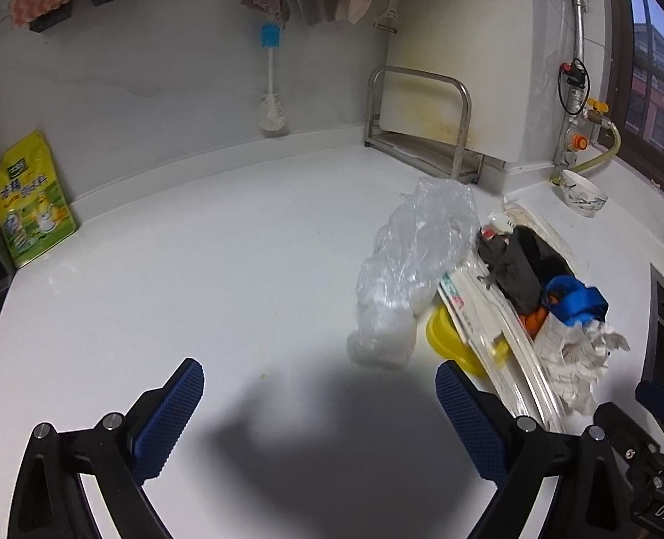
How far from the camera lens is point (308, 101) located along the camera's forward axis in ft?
1.43

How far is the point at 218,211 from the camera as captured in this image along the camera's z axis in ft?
1.09

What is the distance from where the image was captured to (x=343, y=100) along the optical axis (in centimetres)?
46.8

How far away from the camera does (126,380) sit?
0.521ft

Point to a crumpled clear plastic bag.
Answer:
[410, 276]

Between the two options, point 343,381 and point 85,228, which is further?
point 85,228

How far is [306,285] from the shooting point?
0.24 metres

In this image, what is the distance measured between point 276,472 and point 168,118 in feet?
1.45

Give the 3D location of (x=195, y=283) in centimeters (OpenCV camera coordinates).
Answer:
(-12.1, 1.1, 23.7)

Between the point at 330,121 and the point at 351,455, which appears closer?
the point at 351,455

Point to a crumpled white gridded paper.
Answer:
[578,356]

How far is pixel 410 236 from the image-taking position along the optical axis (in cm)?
16.5

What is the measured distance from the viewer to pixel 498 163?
40.4 cm

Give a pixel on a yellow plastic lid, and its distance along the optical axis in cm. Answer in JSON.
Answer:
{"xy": [450, 342], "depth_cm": 18.5}

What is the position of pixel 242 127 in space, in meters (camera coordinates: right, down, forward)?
(-0.139, -0.227, 0.406)

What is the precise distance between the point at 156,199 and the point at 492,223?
0.45 metres

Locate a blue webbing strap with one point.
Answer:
[578, 302]

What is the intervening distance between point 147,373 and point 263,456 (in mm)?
103

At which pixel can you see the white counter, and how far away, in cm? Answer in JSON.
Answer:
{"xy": [188, 266], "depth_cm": 25.4}

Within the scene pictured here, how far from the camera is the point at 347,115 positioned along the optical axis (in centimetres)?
49.3

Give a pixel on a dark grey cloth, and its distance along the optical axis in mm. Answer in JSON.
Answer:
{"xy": [512, 266], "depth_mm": 172}

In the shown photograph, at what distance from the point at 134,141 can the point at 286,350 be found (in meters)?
0.38

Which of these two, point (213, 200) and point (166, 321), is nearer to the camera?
point (166, 321)
